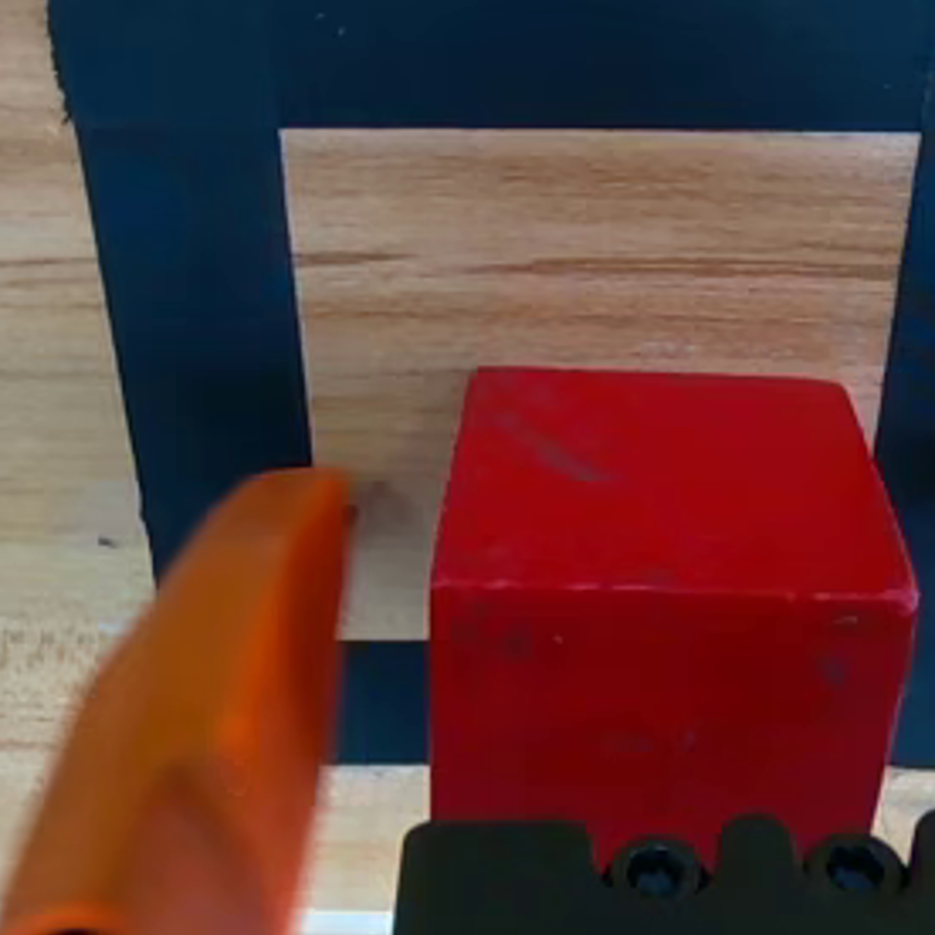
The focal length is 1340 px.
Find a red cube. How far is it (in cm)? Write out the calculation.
Location: (665, 564)
Edge pixels: (430, 607), (911, 627)
Apparent size = √((911 - 430)² + (627 - 607)²) = 481 px
Actual size ≈ 3.9 cm
Distance = focal length × actual size / apparent size = 1340 × 3.9 / 481 = 10.9 cm
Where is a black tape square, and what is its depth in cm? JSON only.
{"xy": [604, 15], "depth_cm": 12.4}
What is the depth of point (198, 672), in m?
0.102
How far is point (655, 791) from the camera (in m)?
0.115
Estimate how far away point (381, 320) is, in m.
0.139
